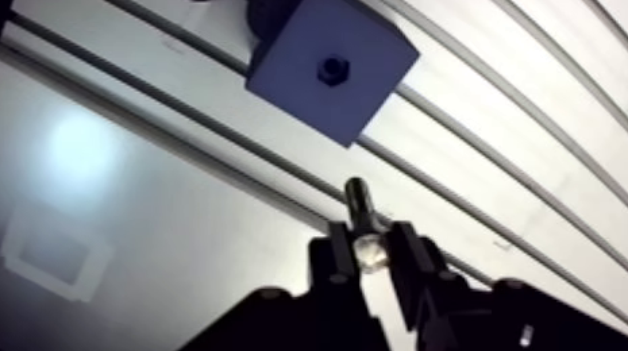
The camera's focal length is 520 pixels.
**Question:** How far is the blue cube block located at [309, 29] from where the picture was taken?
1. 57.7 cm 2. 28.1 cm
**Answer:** 2

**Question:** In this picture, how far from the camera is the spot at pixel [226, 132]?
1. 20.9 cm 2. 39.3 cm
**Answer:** 2

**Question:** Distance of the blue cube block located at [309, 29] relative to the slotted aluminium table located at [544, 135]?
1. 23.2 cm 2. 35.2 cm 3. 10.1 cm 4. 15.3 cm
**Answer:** 1

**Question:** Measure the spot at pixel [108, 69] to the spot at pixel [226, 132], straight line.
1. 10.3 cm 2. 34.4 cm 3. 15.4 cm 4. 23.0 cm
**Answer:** 1

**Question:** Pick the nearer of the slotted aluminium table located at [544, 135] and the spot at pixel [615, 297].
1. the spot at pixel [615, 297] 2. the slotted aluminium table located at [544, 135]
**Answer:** 2

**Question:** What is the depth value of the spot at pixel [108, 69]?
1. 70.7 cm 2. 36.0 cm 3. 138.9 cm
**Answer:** 2

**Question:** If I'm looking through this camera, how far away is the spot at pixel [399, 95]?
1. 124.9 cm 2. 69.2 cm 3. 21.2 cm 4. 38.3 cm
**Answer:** 4

